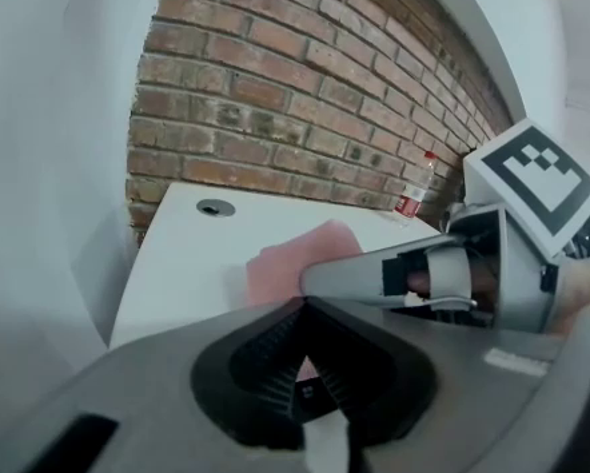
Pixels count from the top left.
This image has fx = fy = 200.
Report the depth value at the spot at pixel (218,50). 26 cm or so.
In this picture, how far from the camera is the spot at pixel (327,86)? 36 cm.
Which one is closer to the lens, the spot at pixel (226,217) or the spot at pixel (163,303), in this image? The spot at pixel (163,303), by the look of it.
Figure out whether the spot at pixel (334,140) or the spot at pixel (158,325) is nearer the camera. That's the spot at pixel (158,325).
